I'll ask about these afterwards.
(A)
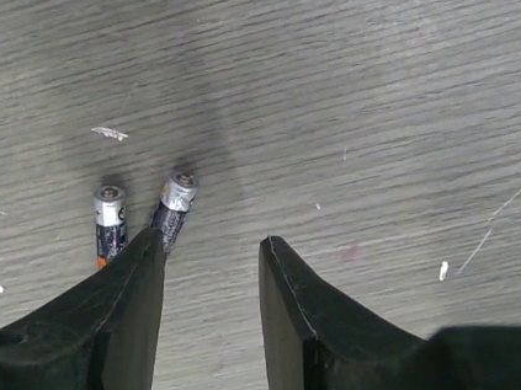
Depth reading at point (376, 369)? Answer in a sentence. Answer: The depth of point (376, 369) is 4.4 centimeters.
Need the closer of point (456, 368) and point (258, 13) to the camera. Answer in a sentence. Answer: The nearer to the camera, of point (456, 368) and point (258, 13), is point (456, 368).
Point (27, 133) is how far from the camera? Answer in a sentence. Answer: The distance from the camera to point (27, 133) is 15.8 centimeters.
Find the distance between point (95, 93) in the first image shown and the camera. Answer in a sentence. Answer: Point (95, 93) in the first image shown sits 15.3 centimeters from the camera.
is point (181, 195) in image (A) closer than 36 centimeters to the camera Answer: yes
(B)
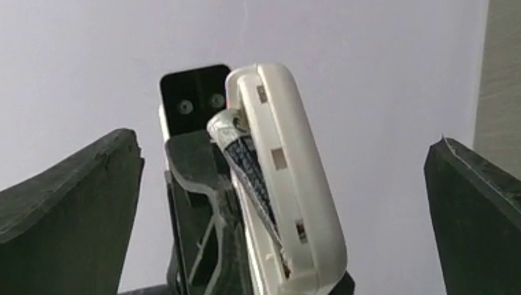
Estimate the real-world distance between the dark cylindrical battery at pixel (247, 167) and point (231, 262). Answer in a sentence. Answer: Going straight from the dark cylindrical battery at pixel (247, 167) to point (231, 262) covers 8.7 centimeters.
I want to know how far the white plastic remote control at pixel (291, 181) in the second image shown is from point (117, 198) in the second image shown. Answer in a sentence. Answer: In the real scene, the white plastic remote control at pixel (291, 181) in the second image shown and point (117, 198) in the second image shown are separated by 3.9 centimeters, point to point.
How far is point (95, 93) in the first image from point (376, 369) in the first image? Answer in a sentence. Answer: The straight-line distance between point (95, 93) in the first image and point (376, 369) in the first image is 13.1 centimeters.
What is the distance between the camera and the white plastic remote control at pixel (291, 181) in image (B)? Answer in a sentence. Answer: The camera sees the white plastic remote control at pixel (291, 181) in image (B) at a depth of 12.7 centimeters.
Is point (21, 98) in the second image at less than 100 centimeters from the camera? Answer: yes
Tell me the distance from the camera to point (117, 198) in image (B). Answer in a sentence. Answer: The distance from the camera to point (117, 198) in image (B) is 13.5 centimeters.
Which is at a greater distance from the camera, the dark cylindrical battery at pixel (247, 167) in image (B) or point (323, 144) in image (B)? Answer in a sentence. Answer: Of the dark cylindrical battery at pixel (247, 167) in image (B) and point (323, 144) in image (B), the more remote from the camera is point (323, 144) in image (B).
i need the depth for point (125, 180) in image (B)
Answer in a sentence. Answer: Point (125, 180) in image (B) has a depth from the camera of 14.1 centimeters.
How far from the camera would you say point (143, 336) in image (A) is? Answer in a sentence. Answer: The photo places point (143, 336) in image (A) at a depth of 10.6 centimeters.
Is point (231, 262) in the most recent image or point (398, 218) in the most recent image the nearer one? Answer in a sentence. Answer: Out of point (231, 262) in the most recent image and point (398, 218) in the most recent image, closest to the camera is point (231, 262) in the most recent image.
